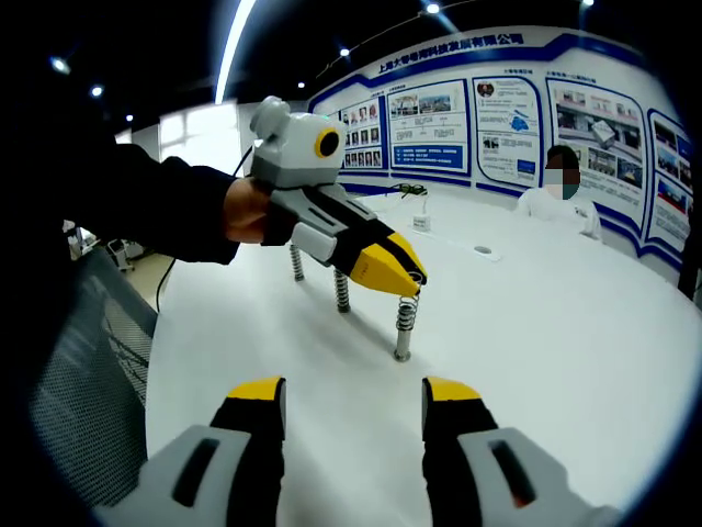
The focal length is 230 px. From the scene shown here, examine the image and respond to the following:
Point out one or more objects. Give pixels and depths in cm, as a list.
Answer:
- end pin (405, 349): 19.8 cm

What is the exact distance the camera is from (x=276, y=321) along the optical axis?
267mm

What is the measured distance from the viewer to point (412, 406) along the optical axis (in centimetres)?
15.8

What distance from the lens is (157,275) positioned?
230.3 cm

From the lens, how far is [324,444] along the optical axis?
0.435ft

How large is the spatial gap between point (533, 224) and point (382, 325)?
74.3 centimetres

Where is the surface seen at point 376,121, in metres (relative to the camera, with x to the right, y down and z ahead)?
(0.301, -2.078, 2.712)

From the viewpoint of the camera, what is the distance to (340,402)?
167 mm

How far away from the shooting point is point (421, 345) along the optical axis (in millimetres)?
220

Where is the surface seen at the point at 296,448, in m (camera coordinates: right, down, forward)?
(-0.042, 0.128, 0.128)

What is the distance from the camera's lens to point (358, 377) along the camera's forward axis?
0.19 m

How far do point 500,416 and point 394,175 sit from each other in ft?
10.25

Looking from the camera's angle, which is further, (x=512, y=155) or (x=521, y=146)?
(x=512, y=155)

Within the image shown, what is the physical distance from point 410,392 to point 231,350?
188 millimetres

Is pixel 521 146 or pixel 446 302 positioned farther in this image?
pixel 521 146

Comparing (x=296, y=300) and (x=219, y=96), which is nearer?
(x=296, y=300)

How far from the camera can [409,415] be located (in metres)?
0.15

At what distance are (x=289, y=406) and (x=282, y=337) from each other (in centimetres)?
9.0
